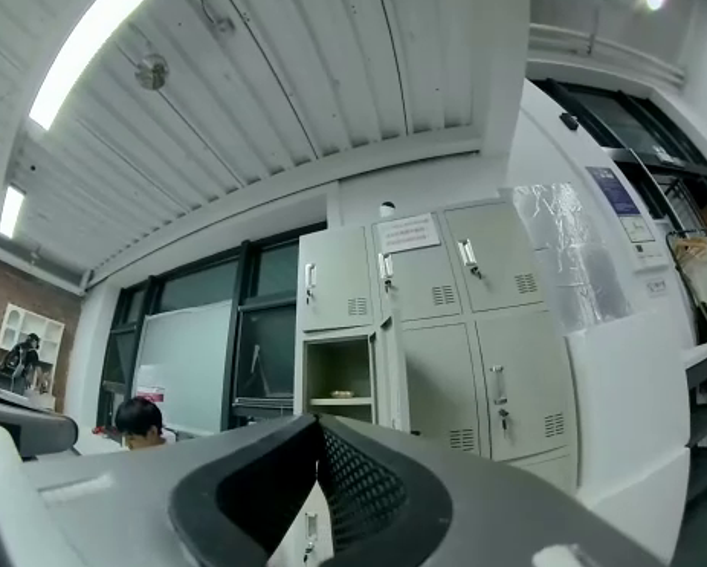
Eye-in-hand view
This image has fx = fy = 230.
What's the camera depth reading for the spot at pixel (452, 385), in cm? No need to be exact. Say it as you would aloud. Sixty-three centimetres.
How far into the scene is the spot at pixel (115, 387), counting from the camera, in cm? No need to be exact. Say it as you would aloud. One hundred ninety-one centimetres.
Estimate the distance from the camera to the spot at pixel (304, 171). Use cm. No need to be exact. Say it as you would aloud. One hundred seventy-nine centimetres.
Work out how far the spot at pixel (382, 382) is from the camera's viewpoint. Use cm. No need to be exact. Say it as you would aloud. Sixty-seven centimetres.
